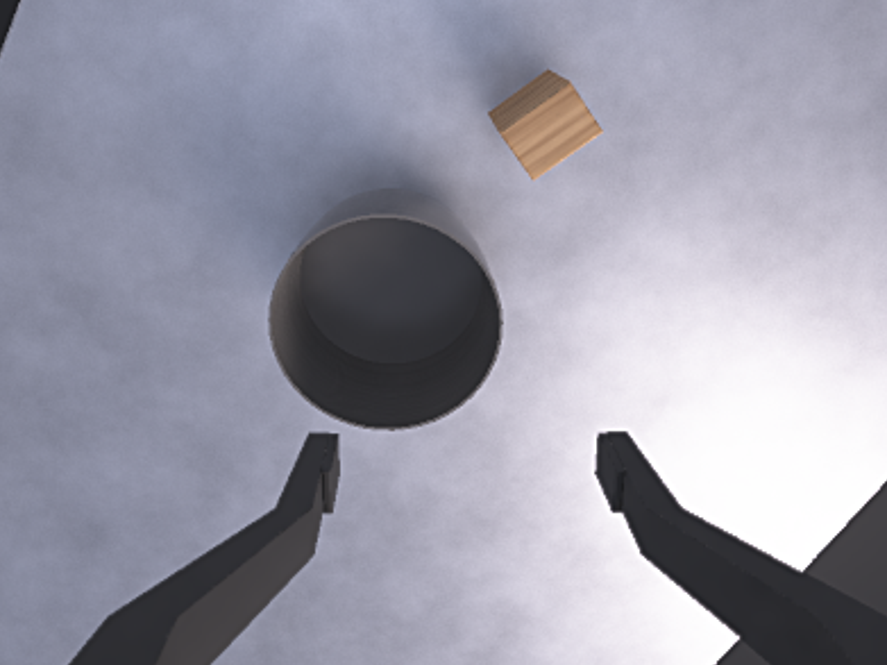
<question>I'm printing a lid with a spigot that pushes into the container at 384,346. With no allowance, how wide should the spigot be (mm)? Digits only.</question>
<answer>100</answer>
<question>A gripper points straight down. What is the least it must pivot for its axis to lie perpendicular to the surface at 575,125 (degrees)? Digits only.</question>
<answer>0</answer>
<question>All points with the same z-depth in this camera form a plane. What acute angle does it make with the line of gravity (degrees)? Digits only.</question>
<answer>66</answer>
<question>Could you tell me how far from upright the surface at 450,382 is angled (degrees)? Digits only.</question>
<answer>3</answer>
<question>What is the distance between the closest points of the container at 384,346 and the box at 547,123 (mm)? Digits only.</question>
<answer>38</answer>
